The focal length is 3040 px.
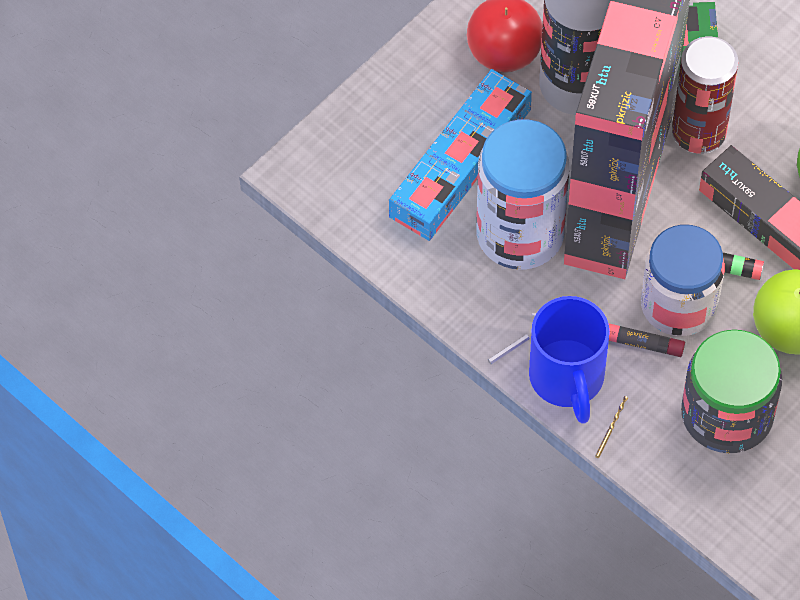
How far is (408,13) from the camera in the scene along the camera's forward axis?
160.11 inches

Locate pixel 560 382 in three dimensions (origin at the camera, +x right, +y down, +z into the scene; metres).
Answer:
(0.146, 0.075, 2.763)

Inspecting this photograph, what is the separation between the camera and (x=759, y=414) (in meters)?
2.717

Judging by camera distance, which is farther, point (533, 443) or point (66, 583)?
point (533, 443)

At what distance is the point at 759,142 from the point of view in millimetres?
2936

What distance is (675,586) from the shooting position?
3.679 m

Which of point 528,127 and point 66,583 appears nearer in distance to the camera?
point 528,127

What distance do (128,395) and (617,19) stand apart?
4.272ft

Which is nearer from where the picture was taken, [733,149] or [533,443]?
[733,149]

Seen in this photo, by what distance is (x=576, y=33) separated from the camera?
2.825m

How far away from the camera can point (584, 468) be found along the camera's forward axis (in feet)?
9.182

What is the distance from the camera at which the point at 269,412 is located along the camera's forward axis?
379.3 cm

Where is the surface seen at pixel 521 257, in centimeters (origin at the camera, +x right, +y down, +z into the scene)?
(11.4, -4.0, 284.6)

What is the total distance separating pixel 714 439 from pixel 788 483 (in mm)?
80

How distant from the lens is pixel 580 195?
108.41 inches

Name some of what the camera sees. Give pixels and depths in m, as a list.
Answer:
- box (456,156): 2.891 m

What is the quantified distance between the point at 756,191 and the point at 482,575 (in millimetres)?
959

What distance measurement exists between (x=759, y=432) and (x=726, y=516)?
0.082 meters
